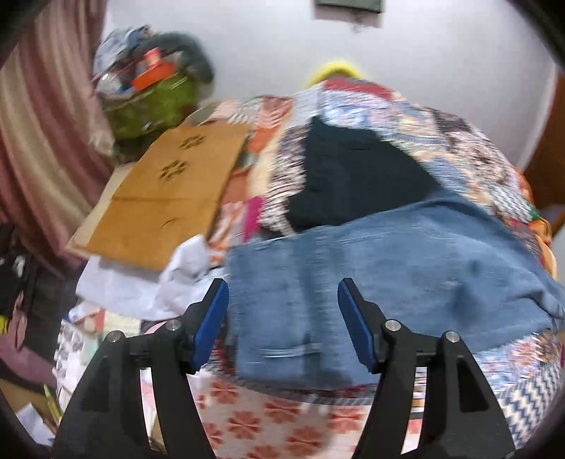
How far apart, point to point, are pixel (183, 300) and the dark garment located at (353, 179)?
Answer:
0.344 metres
How far apart, point to point, are the patchwork quilt located at (441, 133) and pixel (385, 94)?
Answer:
0.233 metres
How far apart, point to point, are the brown cardboard sheet located at (170, 197) and pixel (329, 116)?
Answer:
0.463 metres
How far apart, point to point, are pixel (139, 170) and pixel (257, 147)?
Answer:
0.384 metres
How far apart, point to point, are pixel (171, 238) and pixel (376, 91)?
Answer:
0.731 metres
